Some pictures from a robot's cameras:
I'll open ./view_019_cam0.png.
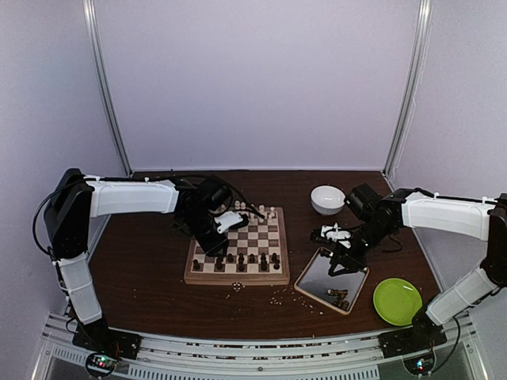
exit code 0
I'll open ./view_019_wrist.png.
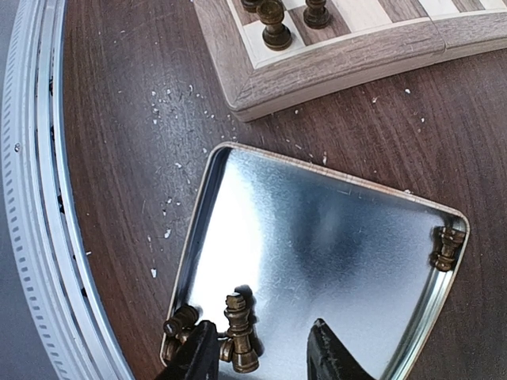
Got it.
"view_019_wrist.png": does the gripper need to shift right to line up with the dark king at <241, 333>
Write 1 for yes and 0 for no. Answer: 0
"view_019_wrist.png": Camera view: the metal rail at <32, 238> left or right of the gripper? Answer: left
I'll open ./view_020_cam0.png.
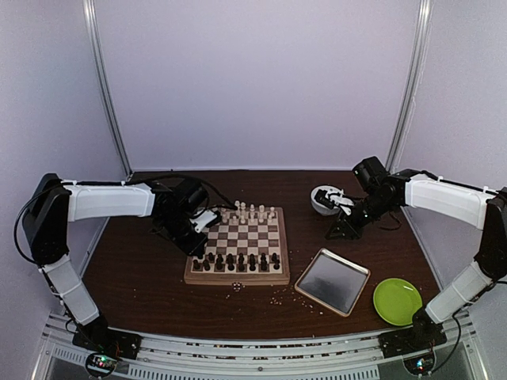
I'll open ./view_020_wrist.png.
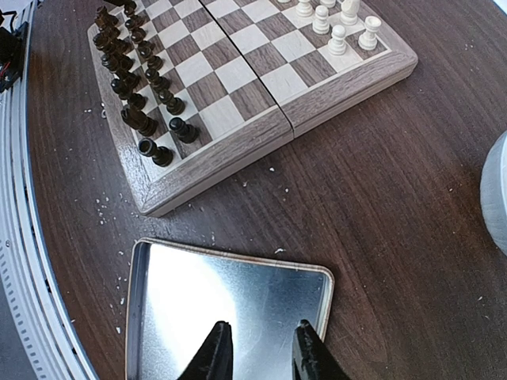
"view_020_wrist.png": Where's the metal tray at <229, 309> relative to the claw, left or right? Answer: left
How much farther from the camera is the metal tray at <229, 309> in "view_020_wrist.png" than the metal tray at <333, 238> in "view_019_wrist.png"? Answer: 49 mm
